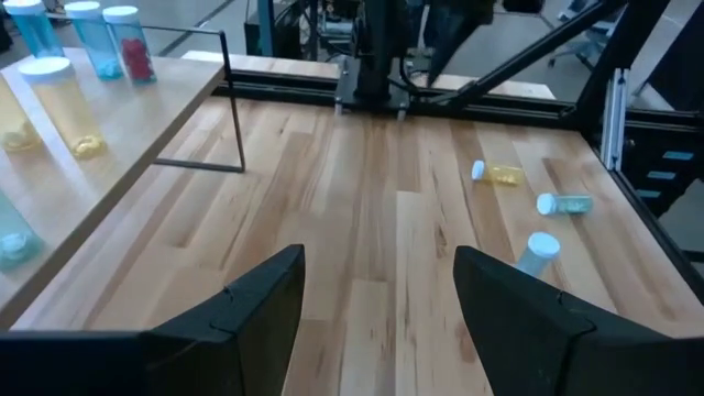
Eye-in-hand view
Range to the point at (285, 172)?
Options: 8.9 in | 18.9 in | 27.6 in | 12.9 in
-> 18.9 in
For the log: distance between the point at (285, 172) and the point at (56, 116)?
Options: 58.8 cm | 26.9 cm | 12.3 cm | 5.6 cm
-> 26.9 cm
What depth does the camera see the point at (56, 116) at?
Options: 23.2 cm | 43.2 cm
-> 23.2 cm
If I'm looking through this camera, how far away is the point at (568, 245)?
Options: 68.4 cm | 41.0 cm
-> 41.0 cm
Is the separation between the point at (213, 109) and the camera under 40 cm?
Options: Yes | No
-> No
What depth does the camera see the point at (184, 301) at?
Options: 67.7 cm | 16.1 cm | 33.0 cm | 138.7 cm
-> 33.0 cm
